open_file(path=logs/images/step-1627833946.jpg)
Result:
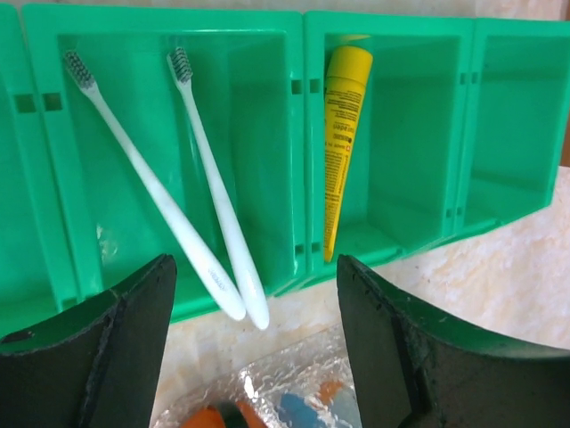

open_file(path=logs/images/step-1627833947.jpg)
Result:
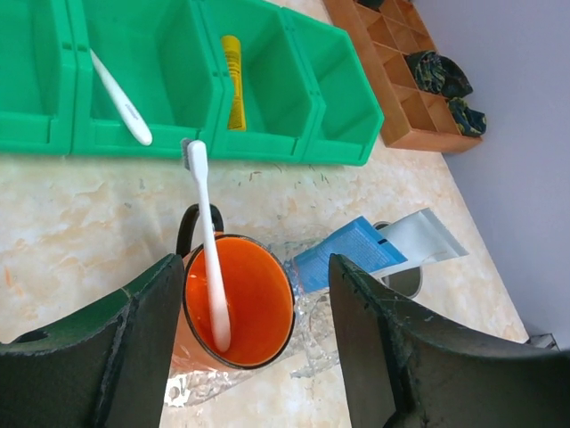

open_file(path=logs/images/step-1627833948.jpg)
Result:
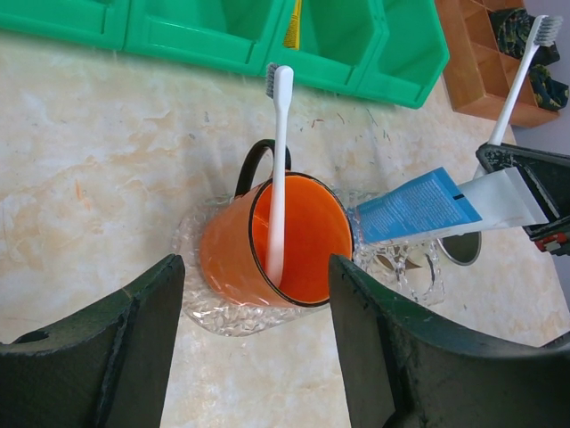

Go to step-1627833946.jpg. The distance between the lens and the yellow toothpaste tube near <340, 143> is twenty-seven centimetres.
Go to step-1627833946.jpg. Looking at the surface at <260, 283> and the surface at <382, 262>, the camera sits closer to the surface at <260, 283>.
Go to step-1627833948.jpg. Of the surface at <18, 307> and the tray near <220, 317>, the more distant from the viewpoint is the tray near <220, 317>.
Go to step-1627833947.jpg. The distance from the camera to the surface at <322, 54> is fifty-four centimetres.
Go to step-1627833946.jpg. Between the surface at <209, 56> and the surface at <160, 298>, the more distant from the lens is the surface at <209, 56>.
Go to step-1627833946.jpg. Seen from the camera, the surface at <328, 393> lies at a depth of thirty-eight centimetres.
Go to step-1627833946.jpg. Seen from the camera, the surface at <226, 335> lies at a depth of thirty-one centimetres.
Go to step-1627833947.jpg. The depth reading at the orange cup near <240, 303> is thirty-one centimetres.
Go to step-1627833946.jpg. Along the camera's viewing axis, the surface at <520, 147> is thirty-four centimetres out.
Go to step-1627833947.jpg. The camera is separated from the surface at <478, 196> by eighty centimetres.
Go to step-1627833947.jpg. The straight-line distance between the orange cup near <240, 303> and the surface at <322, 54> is thirty-nine centimetres.
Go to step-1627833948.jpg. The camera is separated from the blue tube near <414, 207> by twenty-seven centimetres.
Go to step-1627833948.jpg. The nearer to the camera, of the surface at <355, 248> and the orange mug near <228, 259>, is the orange mug near <228, 259>.
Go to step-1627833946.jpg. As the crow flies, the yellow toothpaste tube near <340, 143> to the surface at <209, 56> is ten centimetres.
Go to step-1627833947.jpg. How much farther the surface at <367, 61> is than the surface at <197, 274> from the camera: thirty-nine centimetres.
